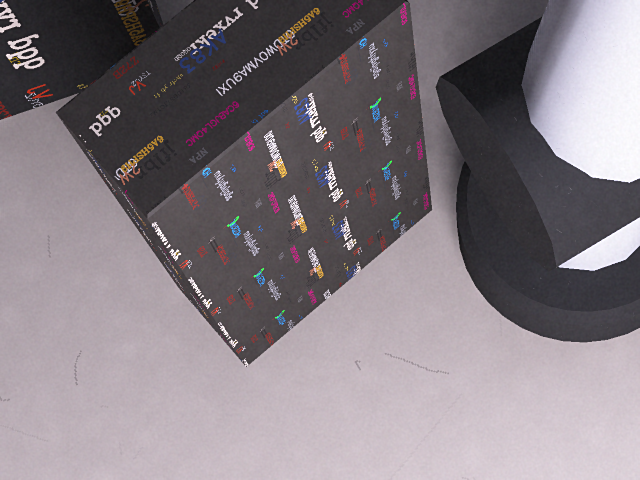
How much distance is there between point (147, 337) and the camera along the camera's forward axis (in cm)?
62.6

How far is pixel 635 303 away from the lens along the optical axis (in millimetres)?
576

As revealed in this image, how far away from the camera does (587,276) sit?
580 mm

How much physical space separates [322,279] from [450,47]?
11.8 centimetres

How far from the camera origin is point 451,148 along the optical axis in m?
0.636

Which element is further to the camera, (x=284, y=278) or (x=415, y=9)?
(x=415, y=9)

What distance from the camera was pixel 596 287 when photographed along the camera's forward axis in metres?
0.578

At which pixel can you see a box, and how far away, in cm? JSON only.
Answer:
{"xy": [263, 152], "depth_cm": 46.1}

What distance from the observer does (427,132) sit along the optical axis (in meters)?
0.639

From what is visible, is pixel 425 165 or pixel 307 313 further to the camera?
pixel 307 313

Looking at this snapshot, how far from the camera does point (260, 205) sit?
0.492 metres

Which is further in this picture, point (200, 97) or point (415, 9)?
point (415, 9)

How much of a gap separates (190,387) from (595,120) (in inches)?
9.82

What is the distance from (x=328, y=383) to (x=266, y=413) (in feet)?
0.086

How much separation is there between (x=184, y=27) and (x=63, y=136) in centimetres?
21.2

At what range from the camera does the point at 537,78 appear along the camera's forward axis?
1.459 feet

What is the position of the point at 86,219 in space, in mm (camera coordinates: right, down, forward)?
(-94, -8, 643)

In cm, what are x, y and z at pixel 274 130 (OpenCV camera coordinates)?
(-1.3, -3.1, 45.3)
